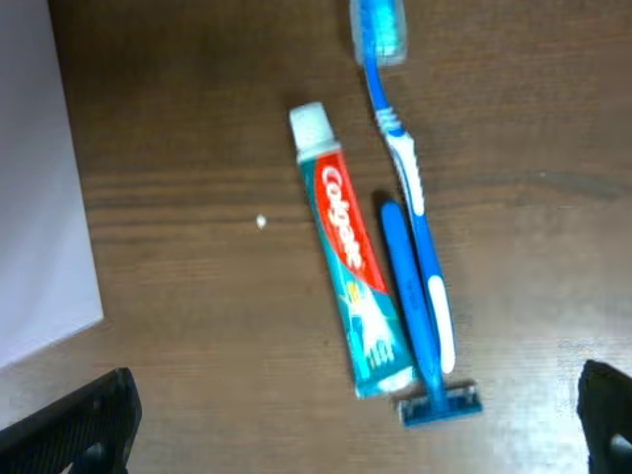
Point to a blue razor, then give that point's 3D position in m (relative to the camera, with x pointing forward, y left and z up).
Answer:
(419, 344), at (0.205, -0.051, -0.052)

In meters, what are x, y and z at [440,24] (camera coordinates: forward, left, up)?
(0.198, -0.059, 0.101)

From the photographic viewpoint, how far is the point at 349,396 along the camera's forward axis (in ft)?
0.744

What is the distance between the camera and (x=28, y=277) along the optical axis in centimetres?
19.1

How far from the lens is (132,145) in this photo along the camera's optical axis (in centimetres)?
22.9

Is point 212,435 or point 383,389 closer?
point 383,389

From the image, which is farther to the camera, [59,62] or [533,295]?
[59,62]

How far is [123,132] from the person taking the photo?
0.229 metres

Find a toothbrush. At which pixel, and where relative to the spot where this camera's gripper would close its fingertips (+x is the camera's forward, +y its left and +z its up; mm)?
(406,173), offset (103, -37, 64)

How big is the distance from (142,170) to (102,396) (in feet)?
0.559

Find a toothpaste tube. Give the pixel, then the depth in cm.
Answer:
[346,265], 20.1 cm

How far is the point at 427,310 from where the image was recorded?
206 millimetres

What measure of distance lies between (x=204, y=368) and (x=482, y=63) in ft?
0.694

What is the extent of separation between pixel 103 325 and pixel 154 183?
8.6cm

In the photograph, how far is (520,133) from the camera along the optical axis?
0.198 meters

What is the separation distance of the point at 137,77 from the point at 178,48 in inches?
1.03

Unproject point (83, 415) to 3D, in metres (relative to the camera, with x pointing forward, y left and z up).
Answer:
(0.075, 0.039, -0.030)

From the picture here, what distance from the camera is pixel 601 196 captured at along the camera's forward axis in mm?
195

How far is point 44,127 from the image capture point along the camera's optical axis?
0.696ft

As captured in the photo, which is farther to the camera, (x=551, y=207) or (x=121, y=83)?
(x=121, y=83)
